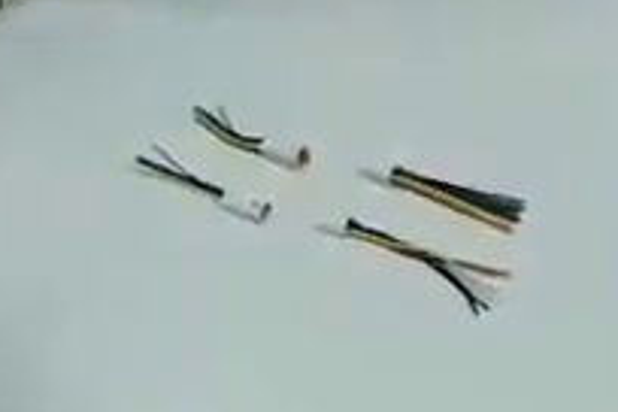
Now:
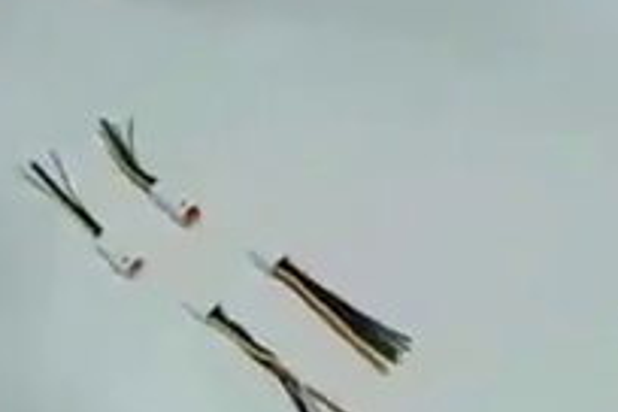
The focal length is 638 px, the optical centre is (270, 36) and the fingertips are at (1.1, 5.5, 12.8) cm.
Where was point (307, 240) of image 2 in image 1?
[409, 151]
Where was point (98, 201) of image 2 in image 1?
[211, 170]
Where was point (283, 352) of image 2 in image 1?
[420, 240]
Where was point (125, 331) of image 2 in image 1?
[266, 260]
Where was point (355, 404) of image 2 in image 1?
[497, 261]
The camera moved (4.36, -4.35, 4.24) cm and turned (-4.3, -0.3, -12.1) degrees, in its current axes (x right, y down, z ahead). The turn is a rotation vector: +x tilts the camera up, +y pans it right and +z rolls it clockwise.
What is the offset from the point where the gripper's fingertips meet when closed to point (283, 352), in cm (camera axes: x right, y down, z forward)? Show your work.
In image 1: (420, 240)
Lens distortion: too large to triangulate
Depth by eye ≈ 22.9 cm
Right of the camera ≈ 0.5 cm
Down from the camera ≈ 12.5 cm
From the fingertips = (right, down, depth) - fingertips = (0.5, 12.5, 22.9) - (1.1, 5.5, 12.8) = (-0.6, 7.0, 10.1) cm
Between the fingers? no
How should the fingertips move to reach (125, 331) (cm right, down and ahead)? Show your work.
In image 1: (266, 260)
Lens distortion: too large to triangulate
Depth by eye ≈ 24.2 cm
Right of the camera ≈ -6.1 cm
Down from the camera ≈ 12.4 cm
From the fingertips = (right, down, depth) - fingertips = (-6.1, 12.4, 24.2) - (1.1, 5.5, 12.8) = (-7.2, 6.9, 11.4) cm
Between the fingers? no
